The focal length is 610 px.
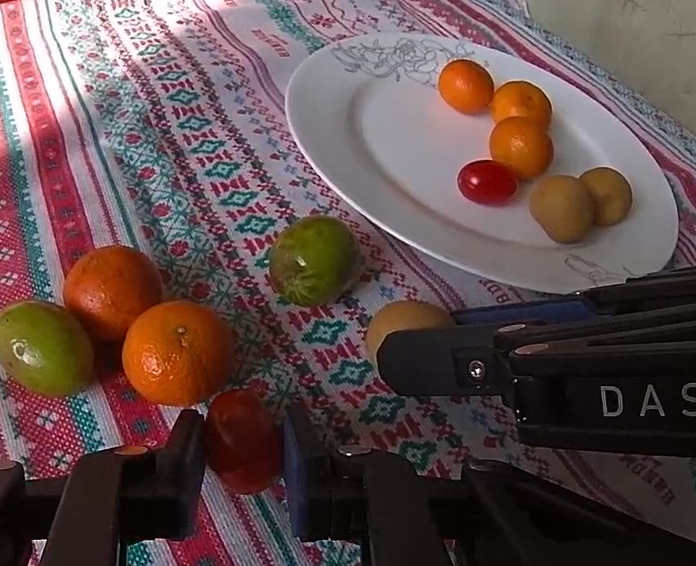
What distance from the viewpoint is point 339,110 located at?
281 millimetres

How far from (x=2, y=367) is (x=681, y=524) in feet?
0.755

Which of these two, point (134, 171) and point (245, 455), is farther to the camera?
point (134, 171)

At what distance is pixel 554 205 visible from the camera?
0.243 m

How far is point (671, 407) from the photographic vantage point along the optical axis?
0.343 ft

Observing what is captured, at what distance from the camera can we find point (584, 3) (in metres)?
0.408

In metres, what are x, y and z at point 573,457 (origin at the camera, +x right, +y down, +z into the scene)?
(0.077, 0.057, 0.188)

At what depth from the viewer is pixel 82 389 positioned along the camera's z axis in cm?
16.4

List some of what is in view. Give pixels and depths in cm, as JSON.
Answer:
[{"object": "small red tomato", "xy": [239, 433], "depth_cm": 13.8}]

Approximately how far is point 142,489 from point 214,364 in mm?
71

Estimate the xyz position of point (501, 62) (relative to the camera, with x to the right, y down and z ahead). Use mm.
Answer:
(97, -133, 348)

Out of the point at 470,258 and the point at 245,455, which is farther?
the point at 470,258

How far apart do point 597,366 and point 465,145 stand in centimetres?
19.5

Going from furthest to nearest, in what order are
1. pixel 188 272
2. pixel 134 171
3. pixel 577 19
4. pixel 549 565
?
1. pixel 577 19
2. pixel 134 171
3. pixel 188 272
4. pixel 549 565

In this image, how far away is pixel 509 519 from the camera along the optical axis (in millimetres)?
81

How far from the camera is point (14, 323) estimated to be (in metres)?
0.156

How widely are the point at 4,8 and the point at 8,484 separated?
321 mm

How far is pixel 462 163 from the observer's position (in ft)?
0.919
